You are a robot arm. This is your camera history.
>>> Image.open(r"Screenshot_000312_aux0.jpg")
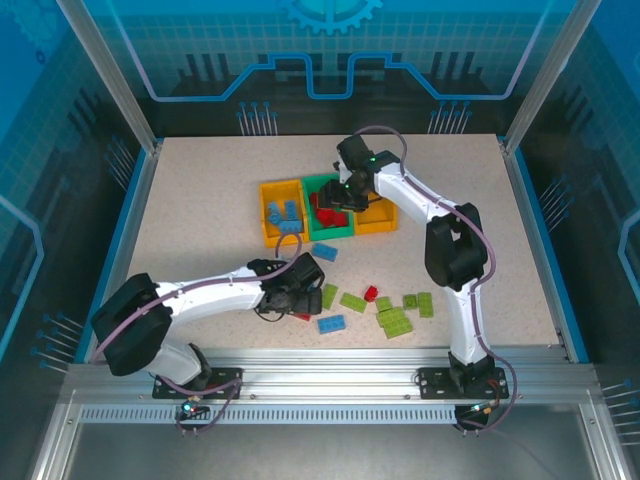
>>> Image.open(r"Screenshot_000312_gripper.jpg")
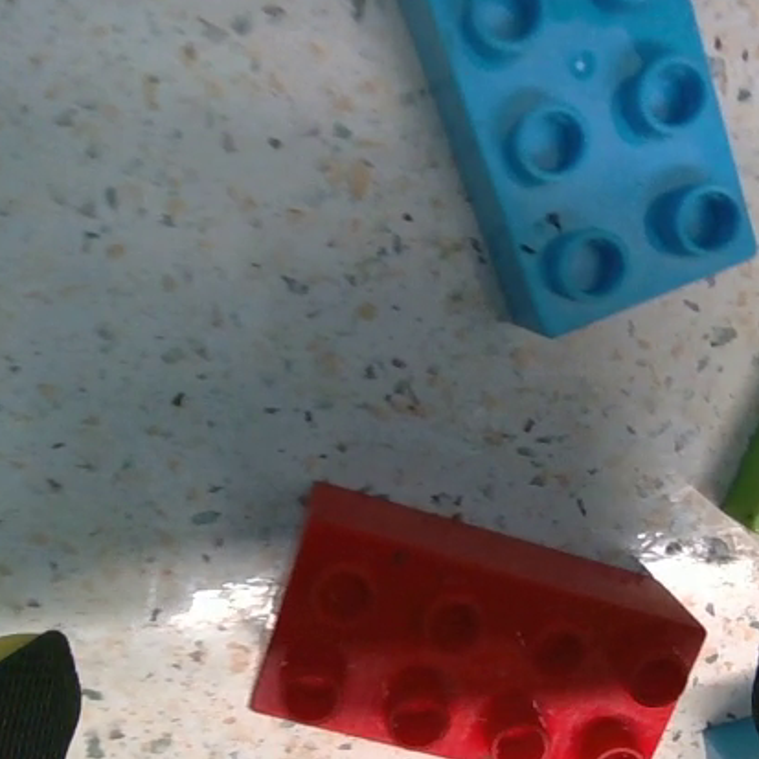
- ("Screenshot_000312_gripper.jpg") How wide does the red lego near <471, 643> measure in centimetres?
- 3.5 cm.
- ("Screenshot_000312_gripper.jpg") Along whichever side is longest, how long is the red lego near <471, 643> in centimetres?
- 6.3 cm.
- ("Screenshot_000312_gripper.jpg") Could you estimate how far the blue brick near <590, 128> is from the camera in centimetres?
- 9.1 cm.
